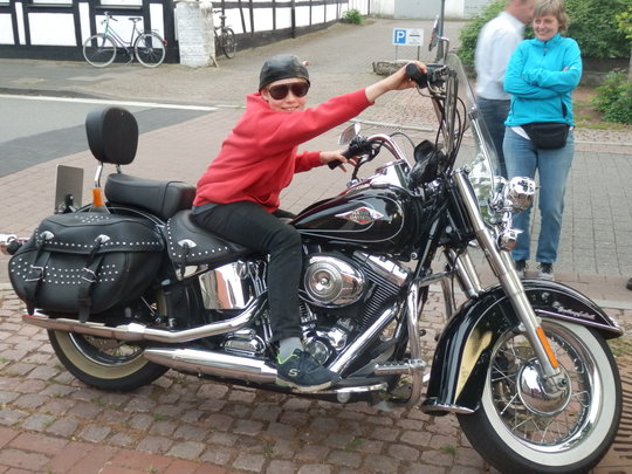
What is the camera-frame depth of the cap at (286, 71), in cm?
250.0
